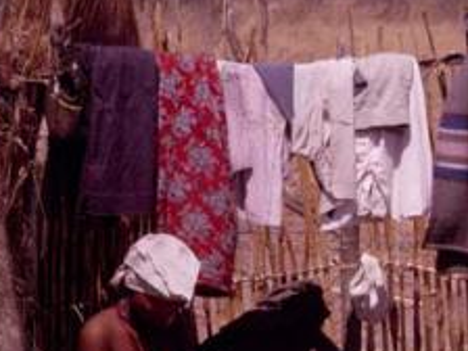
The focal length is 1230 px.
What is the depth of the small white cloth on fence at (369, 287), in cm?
562.1
